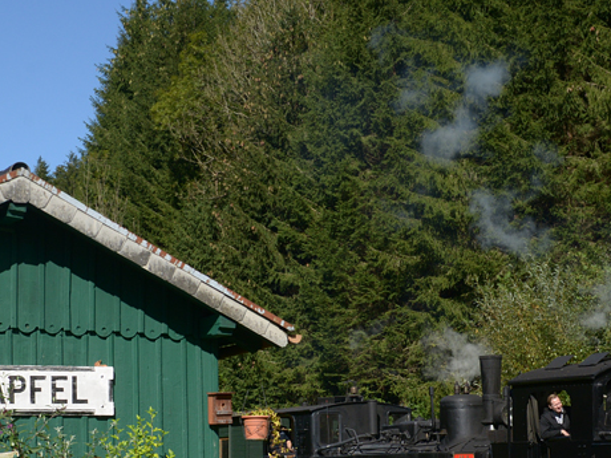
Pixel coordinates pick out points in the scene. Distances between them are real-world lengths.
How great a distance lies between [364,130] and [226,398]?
1013 inches

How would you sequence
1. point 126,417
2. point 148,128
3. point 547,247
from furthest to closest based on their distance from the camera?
point 148,128 > point 547,247 > point 126,417

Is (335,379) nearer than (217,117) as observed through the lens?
Yes

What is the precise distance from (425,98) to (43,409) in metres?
25.7

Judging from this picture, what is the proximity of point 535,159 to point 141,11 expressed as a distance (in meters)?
30.5

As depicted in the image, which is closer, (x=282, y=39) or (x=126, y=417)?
(x=126, y=417)

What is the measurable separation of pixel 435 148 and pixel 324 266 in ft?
14.5

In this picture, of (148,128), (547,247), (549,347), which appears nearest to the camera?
(549,347)

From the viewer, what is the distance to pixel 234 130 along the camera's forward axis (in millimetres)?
41036

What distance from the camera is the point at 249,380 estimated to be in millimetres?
35396

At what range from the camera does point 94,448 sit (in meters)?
9.34

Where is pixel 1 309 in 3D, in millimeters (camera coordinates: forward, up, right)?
(9416, -617, -2295)

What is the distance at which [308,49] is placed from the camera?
40.9m

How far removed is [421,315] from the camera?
32708 mm

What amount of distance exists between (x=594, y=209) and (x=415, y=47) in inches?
289

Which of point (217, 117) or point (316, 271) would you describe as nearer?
point (316, 271)

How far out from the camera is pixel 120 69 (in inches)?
2320

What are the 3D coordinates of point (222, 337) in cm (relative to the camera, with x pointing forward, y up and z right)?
(1009, -89, -68)

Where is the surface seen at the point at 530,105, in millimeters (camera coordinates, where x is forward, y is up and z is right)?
(33240, 3263, 5993)

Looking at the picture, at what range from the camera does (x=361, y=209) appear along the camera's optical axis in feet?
112

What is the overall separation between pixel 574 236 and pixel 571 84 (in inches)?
176

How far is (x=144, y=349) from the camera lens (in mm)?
9859

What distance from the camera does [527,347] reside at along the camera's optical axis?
2576 cm
